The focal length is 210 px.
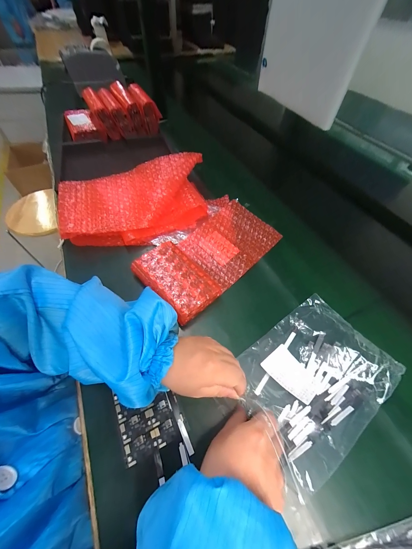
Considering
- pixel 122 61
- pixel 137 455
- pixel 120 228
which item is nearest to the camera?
pixel 137 455

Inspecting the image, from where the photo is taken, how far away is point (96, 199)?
0.42m

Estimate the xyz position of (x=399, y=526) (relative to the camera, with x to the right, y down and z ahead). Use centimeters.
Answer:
(20.1, 26.2, 21.3)

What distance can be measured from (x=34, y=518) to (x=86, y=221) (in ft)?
1.29

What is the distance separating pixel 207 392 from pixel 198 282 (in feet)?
0.54

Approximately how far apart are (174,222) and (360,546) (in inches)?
19.69

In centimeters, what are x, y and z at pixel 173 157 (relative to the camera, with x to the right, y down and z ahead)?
(-6.8, -25.0, 43.7)

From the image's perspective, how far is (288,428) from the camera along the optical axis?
0.25 meters

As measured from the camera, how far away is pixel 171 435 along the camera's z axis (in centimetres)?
24.9

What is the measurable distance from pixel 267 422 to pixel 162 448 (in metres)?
0.13

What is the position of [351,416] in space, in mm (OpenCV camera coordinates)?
(182, 179, 257)

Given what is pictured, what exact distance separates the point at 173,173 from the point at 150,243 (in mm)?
154

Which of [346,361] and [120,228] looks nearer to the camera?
[346,361]

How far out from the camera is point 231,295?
0.36 meters

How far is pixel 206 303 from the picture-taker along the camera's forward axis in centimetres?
33.5

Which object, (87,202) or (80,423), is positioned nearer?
(80,423)

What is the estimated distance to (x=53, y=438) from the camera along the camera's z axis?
21.7cm

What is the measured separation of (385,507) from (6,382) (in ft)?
1.30

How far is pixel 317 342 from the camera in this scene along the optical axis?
311 millimetres

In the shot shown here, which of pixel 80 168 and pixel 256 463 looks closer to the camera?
pixel 256 463

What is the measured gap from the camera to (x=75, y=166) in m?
0.64

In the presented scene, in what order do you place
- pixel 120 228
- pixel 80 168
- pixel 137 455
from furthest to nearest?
1. pixel 80 168
2. pixel 120 228
3. pixel 137 455

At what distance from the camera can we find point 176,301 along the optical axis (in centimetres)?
31.9
